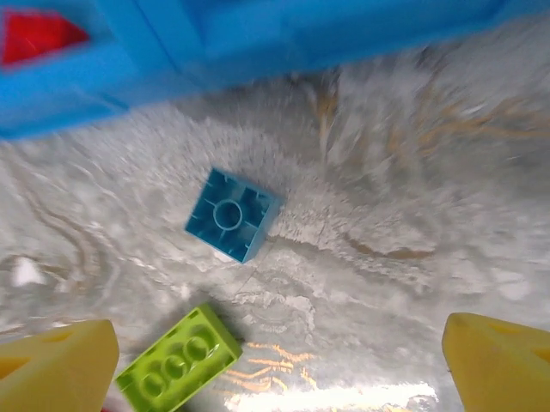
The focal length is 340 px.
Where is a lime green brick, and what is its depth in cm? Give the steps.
Position in the image: (198, 349)
Opposite edges: (158, 340), (198, 390)
Size in the image = sqrt((198 - 158)^2 + (390 - 340)^2) = 64 px
True size: about 3.1 cm
Distance from the camera = focal length * true size / size in the image = 340 * 3.1 / 64 = 16.5 cm
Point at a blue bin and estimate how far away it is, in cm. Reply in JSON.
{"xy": [151, 51], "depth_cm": 11.2}
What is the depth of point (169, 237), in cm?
17.7
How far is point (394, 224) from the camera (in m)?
0.152
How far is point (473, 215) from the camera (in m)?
0.144
